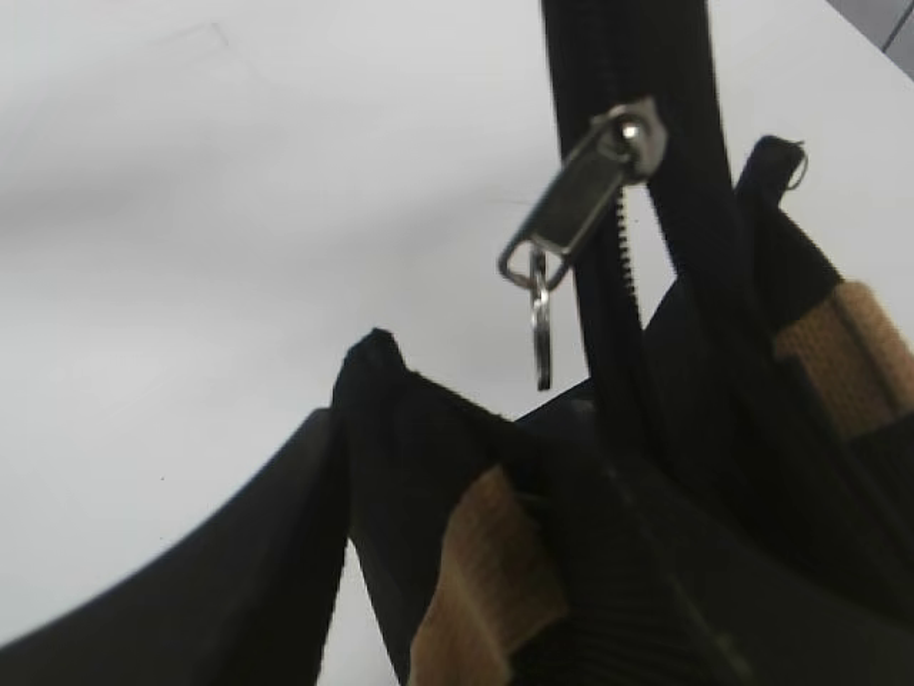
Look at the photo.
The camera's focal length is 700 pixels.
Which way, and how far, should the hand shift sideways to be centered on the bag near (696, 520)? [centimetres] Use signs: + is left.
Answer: -2.8
